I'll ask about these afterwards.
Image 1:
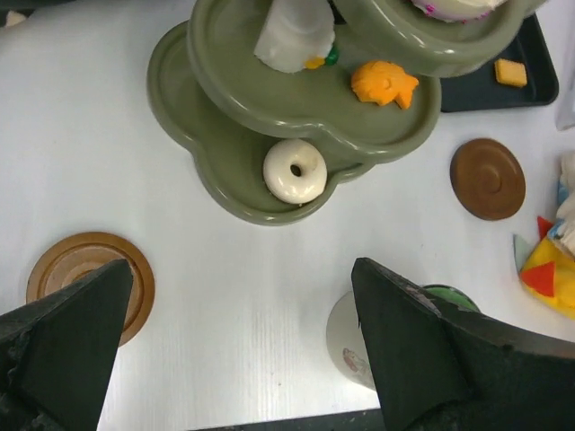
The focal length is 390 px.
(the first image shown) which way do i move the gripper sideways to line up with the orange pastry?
Right
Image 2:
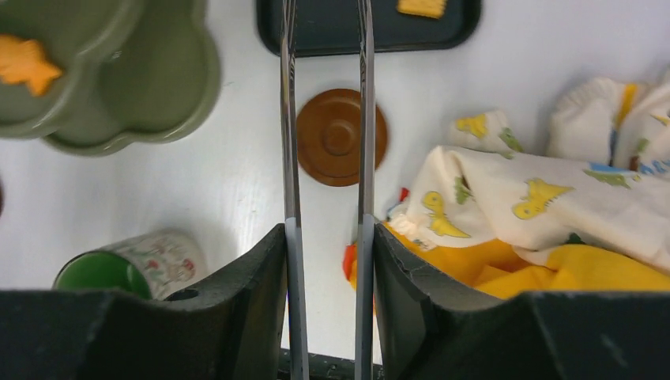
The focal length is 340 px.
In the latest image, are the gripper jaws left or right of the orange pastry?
Right
